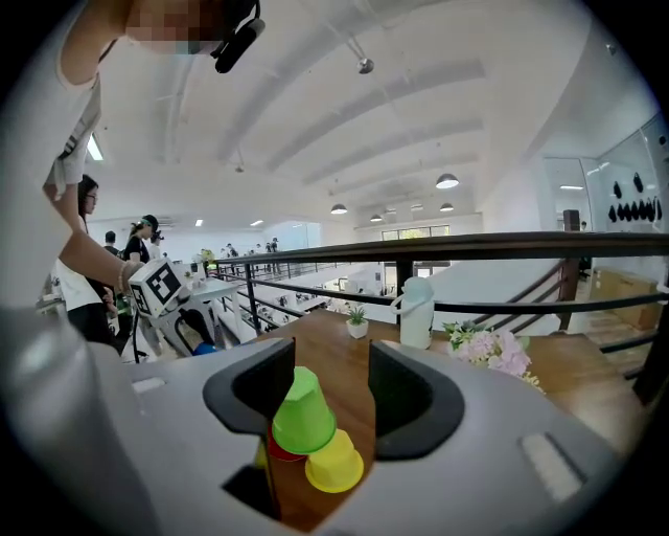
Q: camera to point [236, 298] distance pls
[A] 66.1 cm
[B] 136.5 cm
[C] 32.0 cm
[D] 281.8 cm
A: B
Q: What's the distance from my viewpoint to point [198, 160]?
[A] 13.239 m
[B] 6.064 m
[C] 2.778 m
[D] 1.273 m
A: C
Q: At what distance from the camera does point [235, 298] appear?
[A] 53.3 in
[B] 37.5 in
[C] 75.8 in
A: A
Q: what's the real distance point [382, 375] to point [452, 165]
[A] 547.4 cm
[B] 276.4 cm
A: A
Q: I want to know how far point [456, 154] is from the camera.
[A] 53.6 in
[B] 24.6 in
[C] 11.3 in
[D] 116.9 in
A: D
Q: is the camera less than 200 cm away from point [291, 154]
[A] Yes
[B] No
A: B
